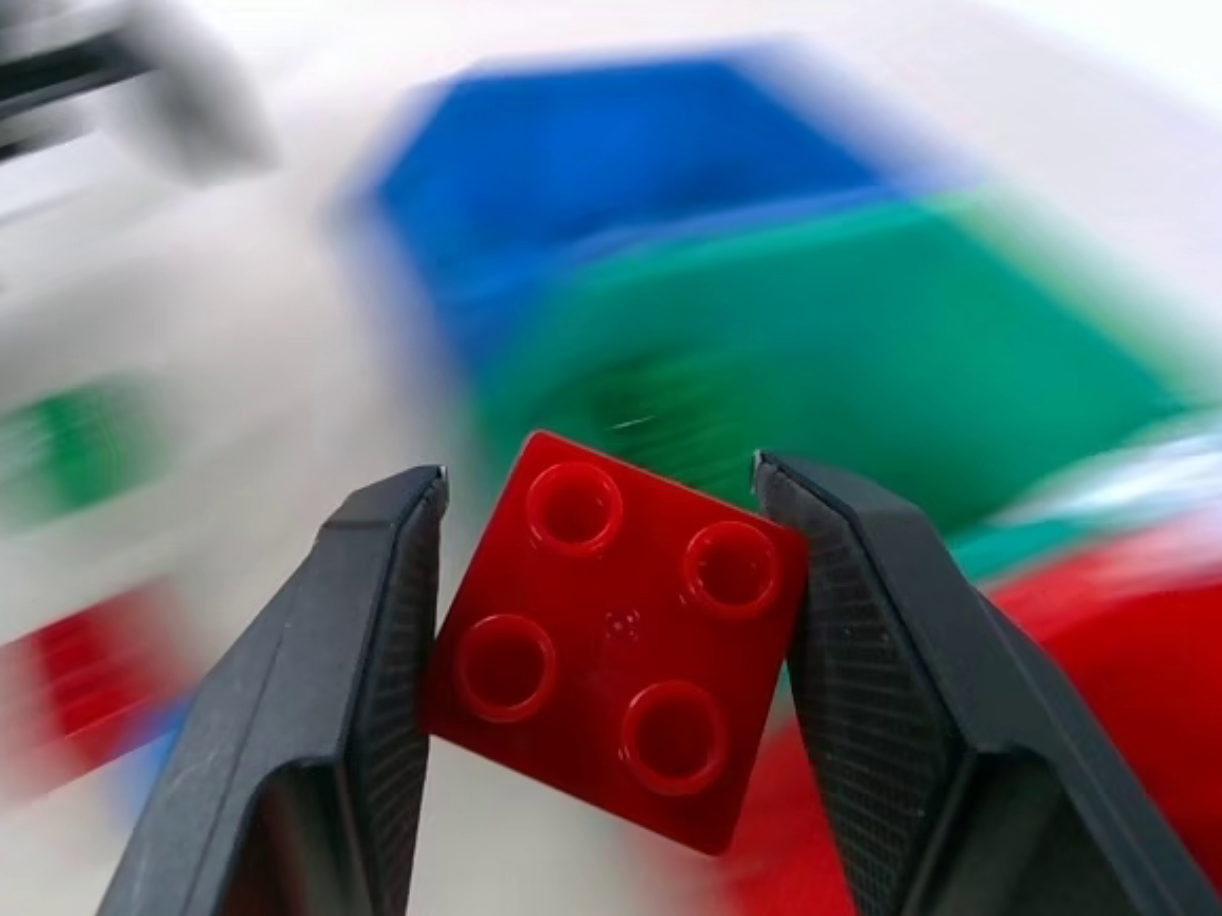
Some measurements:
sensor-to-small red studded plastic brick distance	3.2in
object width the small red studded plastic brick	1.3in
